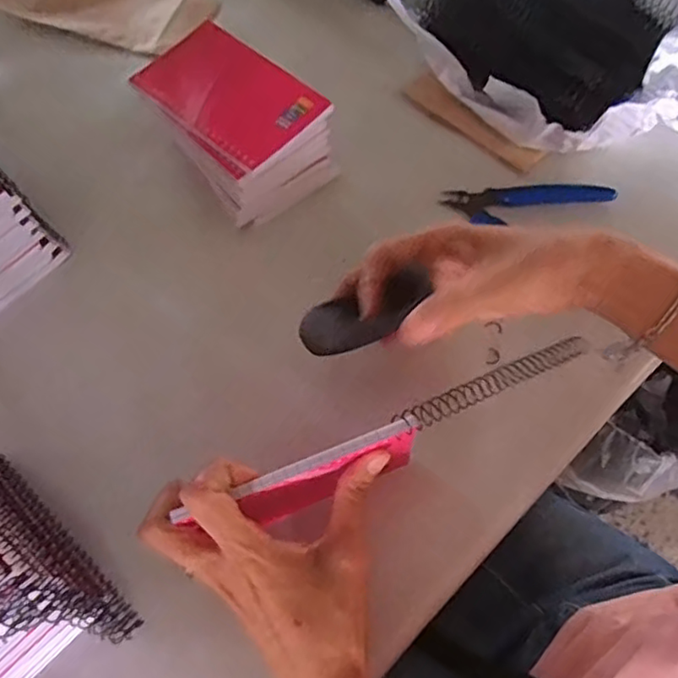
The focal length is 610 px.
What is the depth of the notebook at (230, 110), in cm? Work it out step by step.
Edges: (177, 44), (289, 146)
Real size ≈ 10.8 cm
Apparent size = √((289 − 177)² + (146 − 44)²) = 151 px
Distance from the camera = focal length × real size ÷ apparent size = 610 × 10.8 ÷ 151 = 43.6 cm
